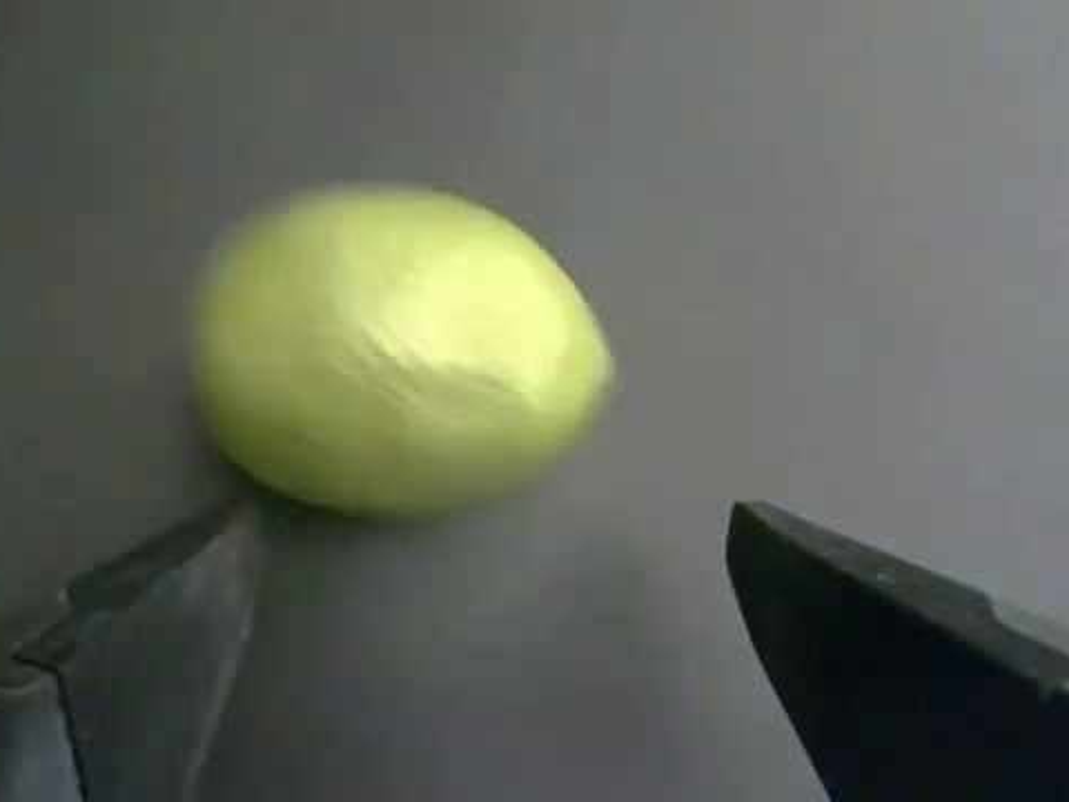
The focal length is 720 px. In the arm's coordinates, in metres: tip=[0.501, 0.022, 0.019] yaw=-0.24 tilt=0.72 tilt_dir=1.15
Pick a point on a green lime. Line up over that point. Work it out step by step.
Green lime: pixel (397, 346)
Spot straight below the gripper: (481, 547)
Offset right in the image ≈ -0.020 m
Offset up in the image ≈ 0.018 m
Image right, in the arm's axes = (cos(yaw), sin(yaw)) = (cos(-0.24), sin(-0.24)) = (0.971, -0.238)
Image up, in the arm's axes = (-sin(yaw), cos(yaw)) = (0.238, 0.971)
Move = offset right × image right + offset up × image up = -0.020 × (0.971, -0.238) + 0.018 × (0.238, 0.971) = (-0.015, 0.022) m
New position = tip + move = (0.501, 0.022) + (-0.015, 0.022) = (0.486, 0.044) m
Length of the move = √((-0.015)² + 0.022²) = 0.027 m
Already lined up (within 0.02 m)? 0.027 ≥ 0.02, so no
